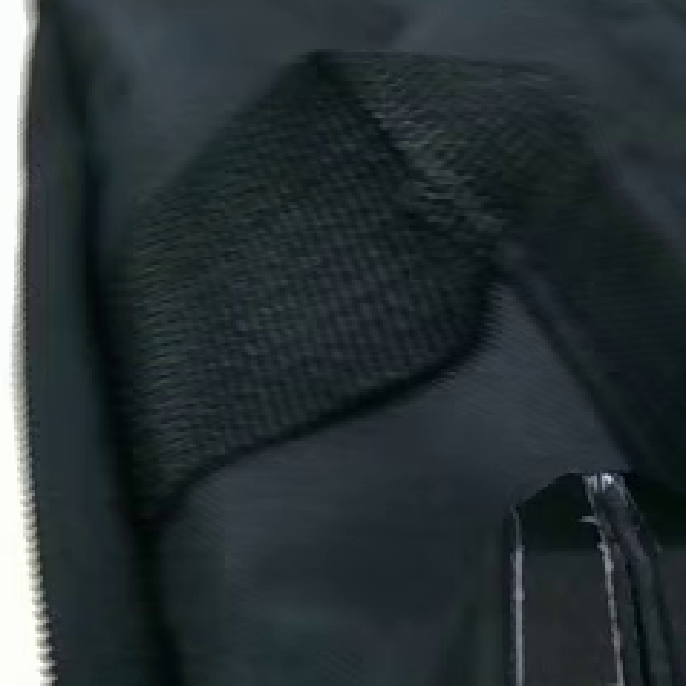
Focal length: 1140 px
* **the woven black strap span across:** 0.056 m
